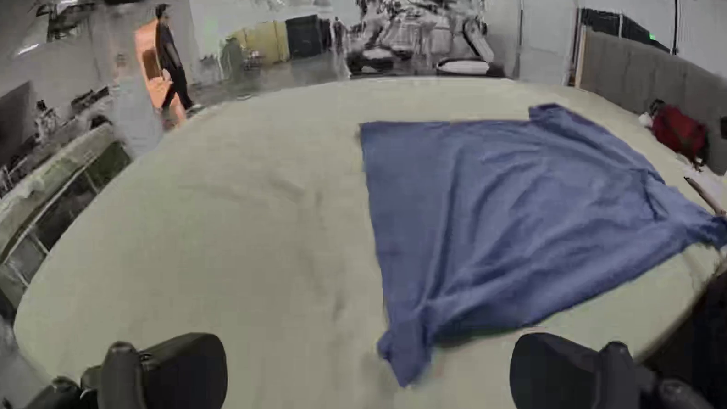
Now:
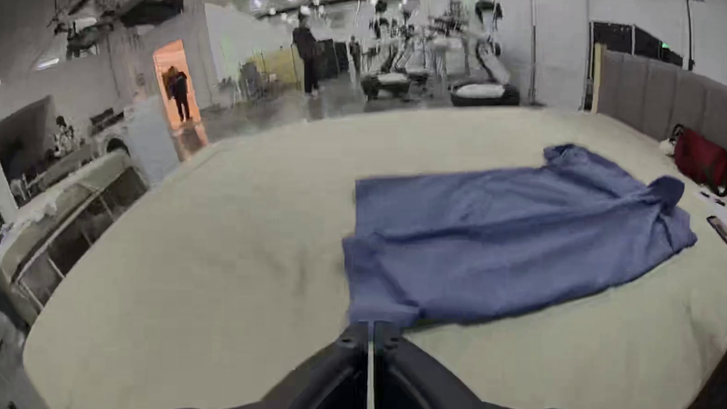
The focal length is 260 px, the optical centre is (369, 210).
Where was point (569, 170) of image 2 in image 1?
[553, 123]
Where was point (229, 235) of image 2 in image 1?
[237, 172]
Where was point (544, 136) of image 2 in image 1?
[529, 99]
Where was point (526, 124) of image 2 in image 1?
[512, 90]
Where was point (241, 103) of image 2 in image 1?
[224, 80]
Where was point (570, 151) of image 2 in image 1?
[553, 110]
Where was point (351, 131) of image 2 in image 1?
[346, 91]
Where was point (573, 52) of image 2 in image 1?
[558, 36]
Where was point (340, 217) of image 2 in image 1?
[346, 155]
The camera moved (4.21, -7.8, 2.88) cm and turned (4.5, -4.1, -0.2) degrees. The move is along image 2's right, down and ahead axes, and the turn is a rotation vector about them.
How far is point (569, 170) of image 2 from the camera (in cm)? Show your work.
Match in image 1: (553, 123)
Lens distortion: too large to triangulate
Estimated depth ≈ 43.2 cm
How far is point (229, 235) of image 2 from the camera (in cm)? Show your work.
Match in image 1: (237, 172)
Lens distortion: too large to triangulate
Estimated depth ≈ 41.1 cm
